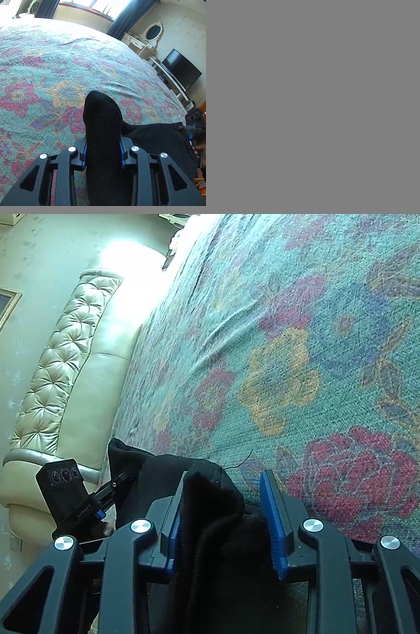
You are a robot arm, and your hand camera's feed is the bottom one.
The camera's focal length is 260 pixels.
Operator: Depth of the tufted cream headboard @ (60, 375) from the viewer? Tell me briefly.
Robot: I'd estimate 1275 millimeters.
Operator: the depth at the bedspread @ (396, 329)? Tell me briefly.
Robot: I'd say 86 millimeters.
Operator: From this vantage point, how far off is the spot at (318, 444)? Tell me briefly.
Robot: 122 millimeters, roughly.
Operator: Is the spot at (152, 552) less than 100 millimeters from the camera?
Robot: yep
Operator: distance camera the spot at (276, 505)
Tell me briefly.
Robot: About 94 millimeters from the camera.
